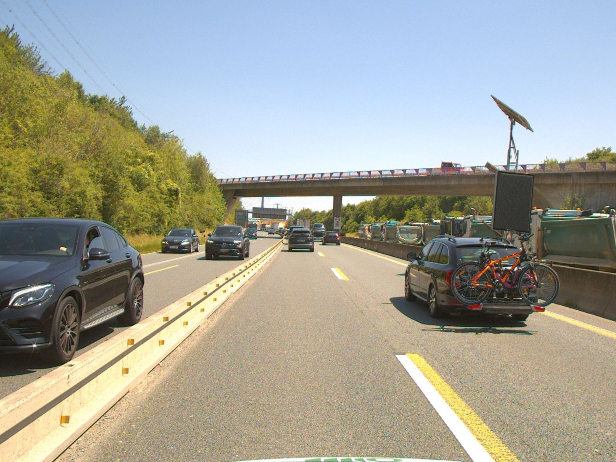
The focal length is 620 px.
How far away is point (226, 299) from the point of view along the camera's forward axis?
13.1 metres

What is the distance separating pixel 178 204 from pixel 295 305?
48283mm

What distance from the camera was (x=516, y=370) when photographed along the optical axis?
695 centimetres

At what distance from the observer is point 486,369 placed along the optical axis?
7036mm

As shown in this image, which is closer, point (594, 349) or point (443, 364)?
point (443, 364)

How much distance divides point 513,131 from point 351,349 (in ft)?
57.8

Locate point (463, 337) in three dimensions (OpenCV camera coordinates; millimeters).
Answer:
(2300, 1493, 9138)

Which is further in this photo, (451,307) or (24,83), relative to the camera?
(24,83)

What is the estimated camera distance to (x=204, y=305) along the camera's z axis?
34.2 feet

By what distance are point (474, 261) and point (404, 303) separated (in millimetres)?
4130

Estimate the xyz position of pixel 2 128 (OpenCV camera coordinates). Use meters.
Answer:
(-17.33, -5.54, 35.59)

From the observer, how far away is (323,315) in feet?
37.0

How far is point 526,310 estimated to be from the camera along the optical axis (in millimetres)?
9263

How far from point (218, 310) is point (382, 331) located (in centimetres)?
344

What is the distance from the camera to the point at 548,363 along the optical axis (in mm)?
7341

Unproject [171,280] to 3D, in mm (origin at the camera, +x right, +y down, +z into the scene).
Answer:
(-3996, 1392, 18293)

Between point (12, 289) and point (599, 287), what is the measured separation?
1106 centimetres

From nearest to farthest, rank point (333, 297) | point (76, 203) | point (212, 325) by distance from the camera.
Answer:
point (212, 325) < point (333, 297) < point (76, 203)

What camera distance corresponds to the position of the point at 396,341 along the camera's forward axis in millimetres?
8696

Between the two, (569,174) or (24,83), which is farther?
(569,174)

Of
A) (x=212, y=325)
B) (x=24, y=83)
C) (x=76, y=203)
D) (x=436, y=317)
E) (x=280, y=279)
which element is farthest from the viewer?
(x=24, y=83)

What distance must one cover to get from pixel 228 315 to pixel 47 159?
80.4 feet

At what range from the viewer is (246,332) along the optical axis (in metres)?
9.24
